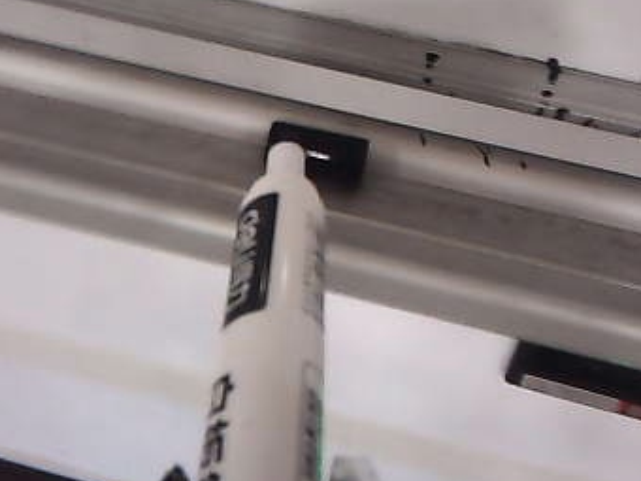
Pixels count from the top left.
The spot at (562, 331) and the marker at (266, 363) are 14 centimeters apart.
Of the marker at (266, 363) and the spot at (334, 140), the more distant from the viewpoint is the spot at (334, 140).
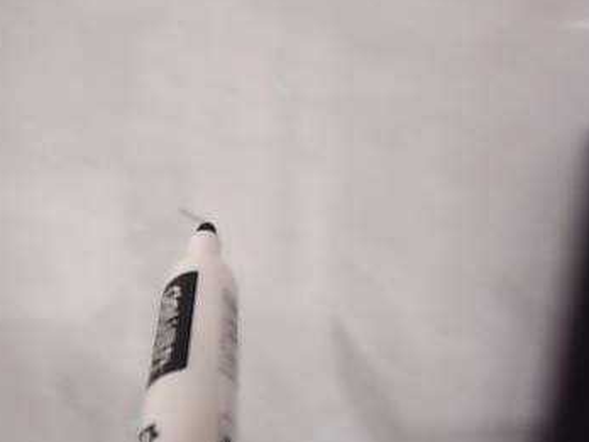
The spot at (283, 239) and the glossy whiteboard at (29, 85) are 13 centimeters apart.
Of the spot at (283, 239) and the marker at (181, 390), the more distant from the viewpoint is the spot at (283, 239).
